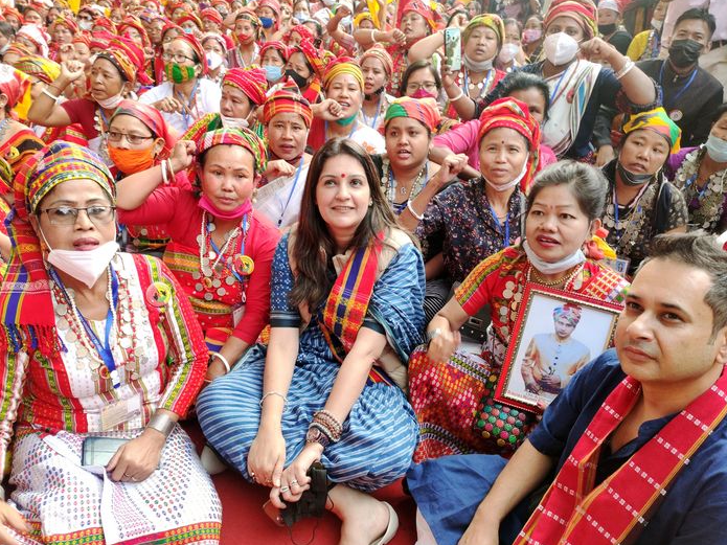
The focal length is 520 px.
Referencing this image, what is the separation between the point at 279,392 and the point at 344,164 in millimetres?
1077

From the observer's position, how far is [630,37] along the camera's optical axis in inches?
276

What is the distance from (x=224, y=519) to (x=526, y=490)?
1264 millimetres

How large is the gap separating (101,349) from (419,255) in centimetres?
147

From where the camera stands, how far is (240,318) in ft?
9.36

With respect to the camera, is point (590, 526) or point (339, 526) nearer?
point (590, 526)

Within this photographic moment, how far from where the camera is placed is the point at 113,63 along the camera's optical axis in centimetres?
438

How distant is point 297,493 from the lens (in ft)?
6.59

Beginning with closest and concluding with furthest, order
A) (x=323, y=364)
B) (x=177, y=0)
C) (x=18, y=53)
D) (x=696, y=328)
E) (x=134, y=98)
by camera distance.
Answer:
1. (x=696, y=328)
2. (x=323, y=364)
3. (x=134, y=98)
4. (x=18, y=53)
5. (x=177, y=0)

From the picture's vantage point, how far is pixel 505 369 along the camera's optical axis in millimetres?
2327

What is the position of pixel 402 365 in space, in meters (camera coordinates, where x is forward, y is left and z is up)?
(2.60, -0.19, -0.46)

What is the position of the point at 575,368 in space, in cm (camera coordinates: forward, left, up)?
(222, -90, -41)

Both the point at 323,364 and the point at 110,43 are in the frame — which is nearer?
the point at 323,364

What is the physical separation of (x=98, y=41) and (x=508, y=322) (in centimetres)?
699

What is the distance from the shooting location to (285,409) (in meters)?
2.33

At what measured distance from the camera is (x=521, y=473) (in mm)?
1875

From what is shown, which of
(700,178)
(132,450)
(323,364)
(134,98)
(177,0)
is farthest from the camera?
(177,0)

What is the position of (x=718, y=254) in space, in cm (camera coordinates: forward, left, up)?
(135, -92, 5)

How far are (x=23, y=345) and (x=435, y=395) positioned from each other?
1711mm

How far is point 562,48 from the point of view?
171 inches

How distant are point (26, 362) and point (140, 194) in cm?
105

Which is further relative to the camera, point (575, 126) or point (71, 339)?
point (575, 126)

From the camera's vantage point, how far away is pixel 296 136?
12.0 feet
